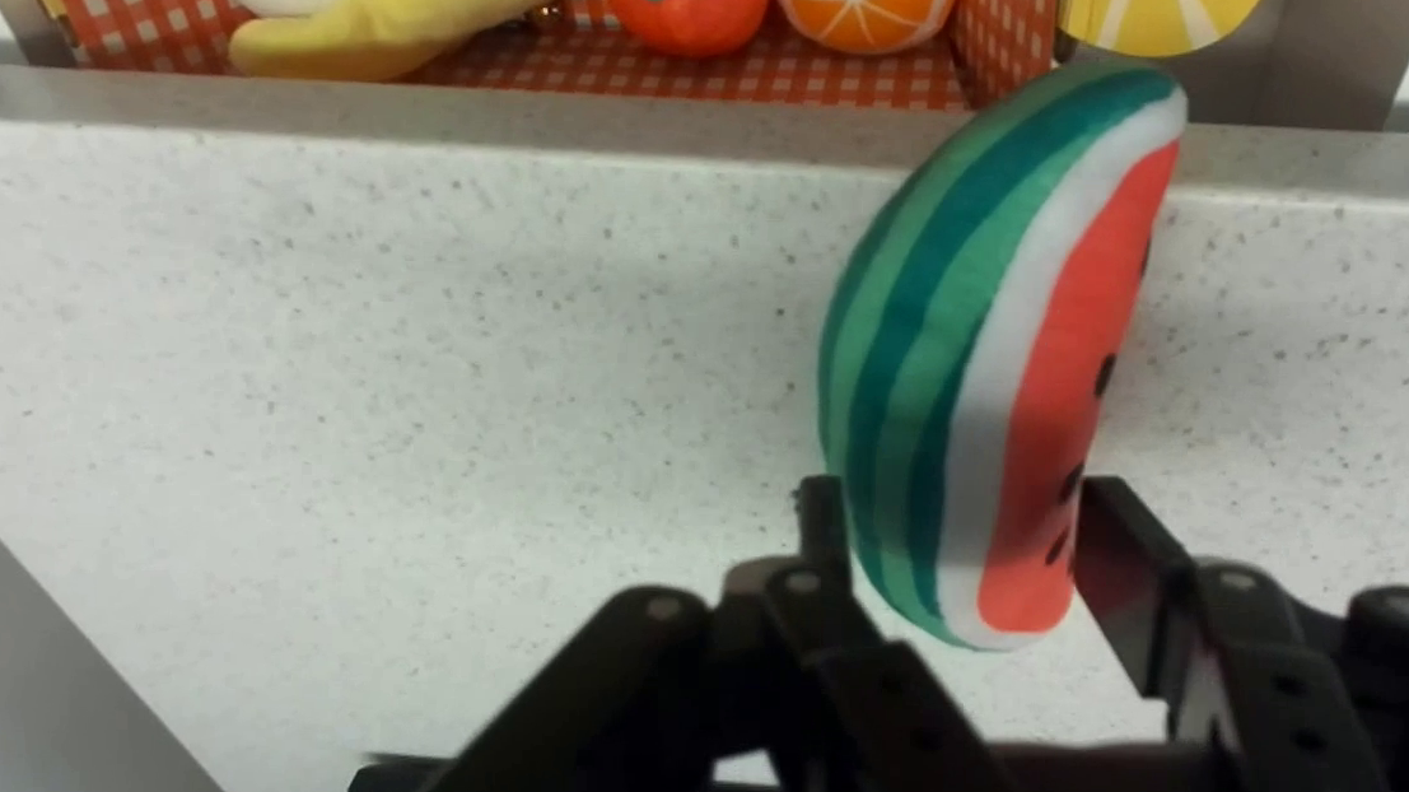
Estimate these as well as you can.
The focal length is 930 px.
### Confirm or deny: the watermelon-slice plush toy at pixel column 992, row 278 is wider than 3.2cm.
yep

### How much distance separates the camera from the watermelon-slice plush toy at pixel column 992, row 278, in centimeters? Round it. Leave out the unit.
14

